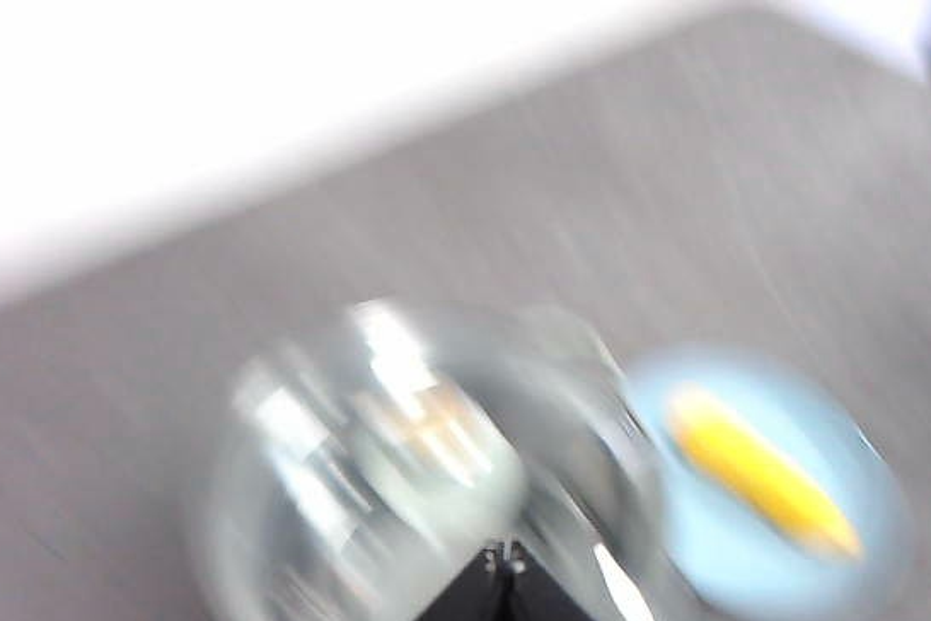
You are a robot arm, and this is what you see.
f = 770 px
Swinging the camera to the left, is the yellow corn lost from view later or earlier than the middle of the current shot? earlier
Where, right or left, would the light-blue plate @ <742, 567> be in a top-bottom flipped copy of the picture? right
